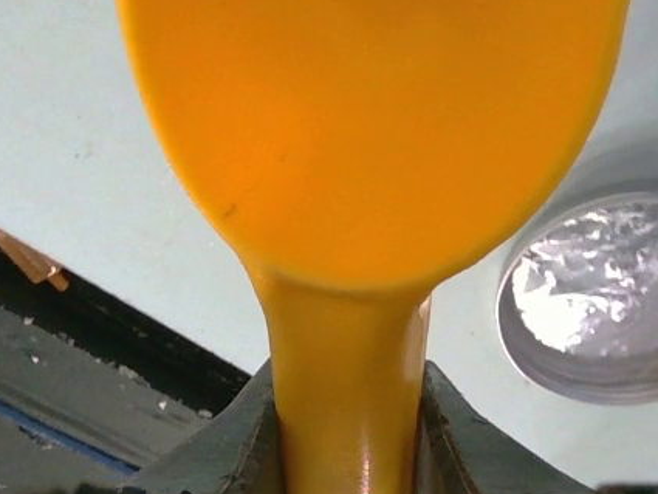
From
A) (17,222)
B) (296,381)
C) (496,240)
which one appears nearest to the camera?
(496,240)

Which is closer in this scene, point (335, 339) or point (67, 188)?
point (335, 339)

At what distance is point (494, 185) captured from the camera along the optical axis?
0.076 meters

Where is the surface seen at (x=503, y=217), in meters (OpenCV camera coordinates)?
(0.020, -0.003, 0.077)

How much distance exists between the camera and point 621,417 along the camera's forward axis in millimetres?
253

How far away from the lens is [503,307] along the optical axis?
0.225 metres

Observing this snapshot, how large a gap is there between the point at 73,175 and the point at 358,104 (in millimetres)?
172

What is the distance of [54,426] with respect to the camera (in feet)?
0.983

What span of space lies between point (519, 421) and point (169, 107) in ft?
0.722

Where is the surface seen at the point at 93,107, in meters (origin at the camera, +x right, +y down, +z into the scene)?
(-0.072, -0.042, 0.210)

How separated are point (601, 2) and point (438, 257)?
0.032m

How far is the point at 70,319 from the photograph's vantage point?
270 millimetres

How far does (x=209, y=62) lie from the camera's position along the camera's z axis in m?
0.081

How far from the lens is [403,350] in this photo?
9.6 centimetres

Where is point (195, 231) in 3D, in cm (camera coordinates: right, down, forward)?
(-4.5, -0.5, 23.1)

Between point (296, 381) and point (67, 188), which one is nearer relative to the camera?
point (296, 381)

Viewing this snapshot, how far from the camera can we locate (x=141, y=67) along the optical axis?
8.5cm

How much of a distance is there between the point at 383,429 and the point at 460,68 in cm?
5.7

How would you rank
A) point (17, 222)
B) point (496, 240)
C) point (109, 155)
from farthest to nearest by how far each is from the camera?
point (17, 222), point (109, 155), point (496, 240)

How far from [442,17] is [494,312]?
6.47 inches

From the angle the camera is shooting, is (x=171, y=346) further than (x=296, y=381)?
Yes

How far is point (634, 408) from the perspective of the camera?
250 millimetres
